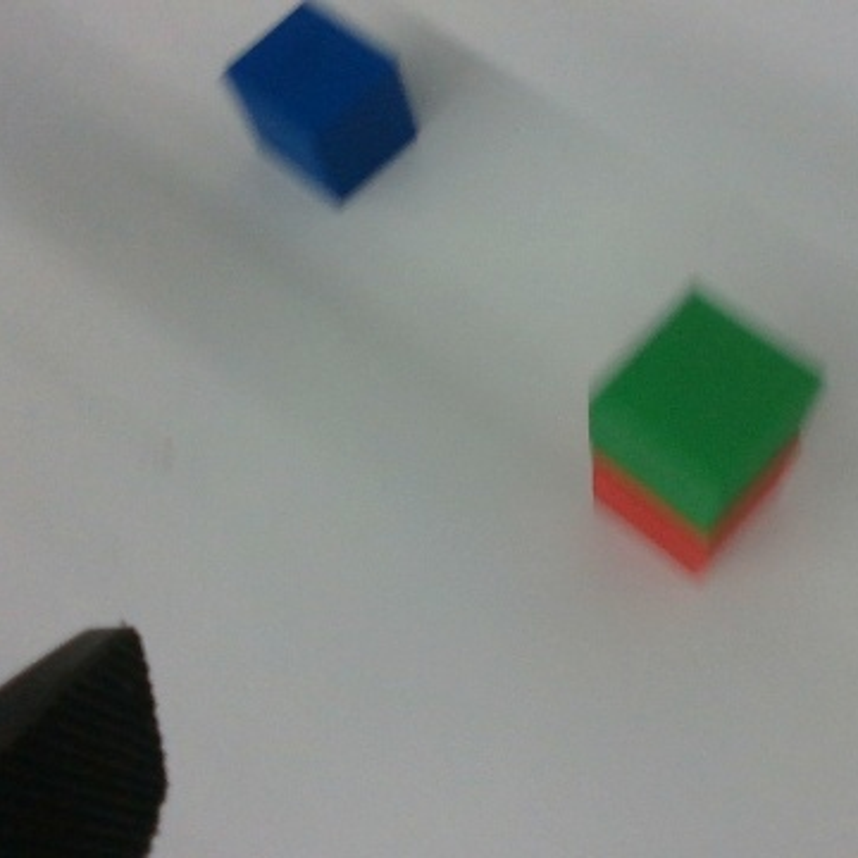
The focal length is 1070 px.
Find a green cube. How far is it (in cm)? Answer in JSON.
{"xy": [704, 403], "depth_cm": 30.6}
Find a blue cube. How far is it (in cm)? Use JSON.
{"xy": [318, 84], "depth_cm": 42.9}
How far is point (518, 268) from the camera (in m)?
0.44
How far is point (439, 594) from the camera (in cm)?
39.3
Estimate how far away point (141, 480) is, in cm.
41.6
